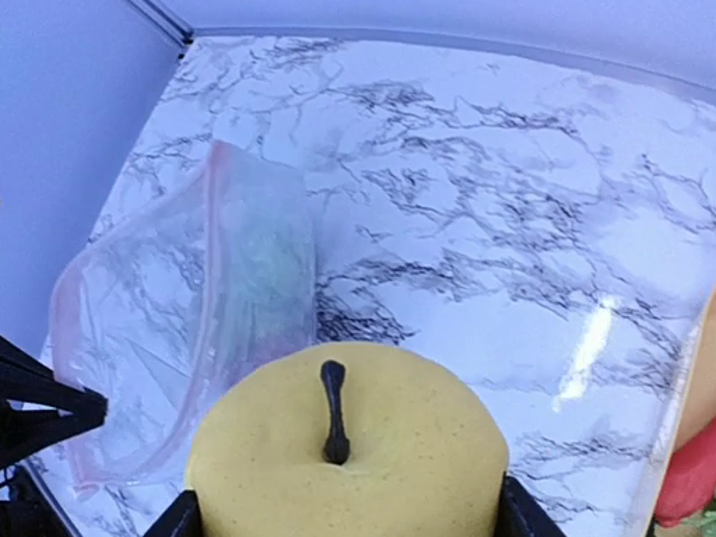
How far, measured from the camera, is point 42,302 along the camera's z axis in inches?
25.57

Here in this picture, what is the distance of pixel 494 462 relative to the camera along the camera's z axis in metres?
0.09

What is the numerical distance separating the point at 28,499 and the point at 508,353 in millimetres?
671

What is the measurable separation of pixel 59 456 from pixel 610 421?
65.8cm

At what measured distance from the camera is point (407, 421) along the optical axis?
9.0 cm

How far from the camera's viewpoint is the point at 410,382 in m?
0.10

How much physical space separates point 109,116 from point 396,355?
73.2 centimetres

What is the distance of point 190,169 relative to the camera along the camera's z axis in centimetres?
57.1

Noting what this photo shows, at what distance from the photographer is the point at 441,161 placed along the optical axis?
1.392 ft

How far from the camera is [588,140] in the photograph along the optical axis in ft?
1.21

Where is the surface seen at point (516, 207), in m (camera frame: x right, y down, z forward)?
(0.131, -0.050, 0.382)

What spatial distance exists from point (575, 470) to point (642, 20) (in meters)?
0.36

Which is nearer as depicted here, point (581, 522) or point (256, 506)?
point (256, 506)

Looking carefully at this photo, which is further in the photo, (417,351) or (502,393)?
(417,351)

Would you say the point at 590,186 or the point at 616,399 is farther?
the point at 590,186

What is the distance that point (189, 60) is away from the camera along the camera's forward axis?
654 millimetres

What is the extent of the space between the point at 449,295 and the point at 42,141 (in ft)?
1.99

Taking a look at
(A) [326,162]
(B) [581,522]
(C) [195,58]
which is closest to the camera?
(B) [581,522]

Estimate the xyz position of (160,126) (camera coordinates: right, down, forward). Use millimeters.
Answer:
(-283, -205, 635)

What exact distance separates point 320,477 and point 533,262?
32.0 centimetres

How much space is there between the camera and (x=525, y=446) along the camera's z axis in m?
0.33

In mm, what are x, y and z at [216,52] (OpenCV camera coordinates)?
(-202, -312, 628)

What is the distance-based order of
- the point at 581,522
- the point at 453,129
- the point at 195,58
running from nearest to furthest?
the point at 581,522, the point at 453,129, the point at 195,58
